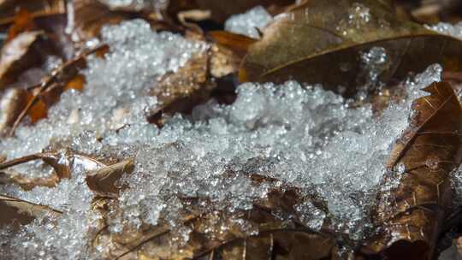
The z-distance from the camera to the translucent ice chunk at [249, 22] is 31.3 cm.
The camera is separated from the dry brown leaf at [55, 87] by 29.8 cm.
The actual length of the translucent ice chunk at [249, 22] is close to 1.8 cm.
